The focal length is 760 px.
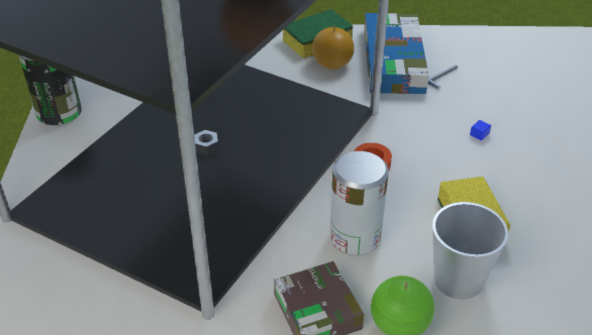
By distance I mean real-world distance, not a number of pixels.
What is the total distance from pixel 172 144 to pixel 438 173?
1.254ft

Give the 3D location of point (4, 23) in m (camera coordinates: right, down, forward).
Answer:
(-0.297, -0.147, 0.794)

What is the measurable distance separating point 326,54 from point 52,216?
492 mm

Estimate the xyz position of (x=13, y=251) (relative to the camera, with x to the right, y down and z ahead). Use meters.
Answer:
(-0.349, 0.104, 0.958)

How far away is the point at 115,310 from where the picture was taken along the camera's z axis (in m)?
0.890

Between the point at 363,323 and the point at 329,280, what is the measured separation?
64 millimetres

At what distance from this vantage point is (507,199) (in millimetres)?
1028

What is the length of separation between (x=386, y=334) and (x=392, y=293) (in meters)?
0.051

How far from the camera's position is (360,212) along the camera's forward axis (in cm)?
89.7

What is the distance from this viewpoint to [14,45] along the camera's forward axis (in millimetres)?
763

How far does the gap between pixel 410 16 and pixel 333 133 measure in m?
0.322

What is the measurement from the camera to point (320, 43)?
1221mm

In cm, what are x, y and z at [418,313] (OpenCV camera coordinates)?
(13.3, 15.8, 81.7)

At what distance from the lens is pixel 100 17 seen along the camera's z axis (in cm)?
80.4

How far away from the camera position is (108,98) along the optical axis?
47.06 inches

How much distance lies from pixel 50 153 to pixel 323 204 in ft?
1.309

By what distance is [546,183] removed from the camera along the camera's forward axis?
3.453ft

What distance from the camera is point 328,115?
1152mm
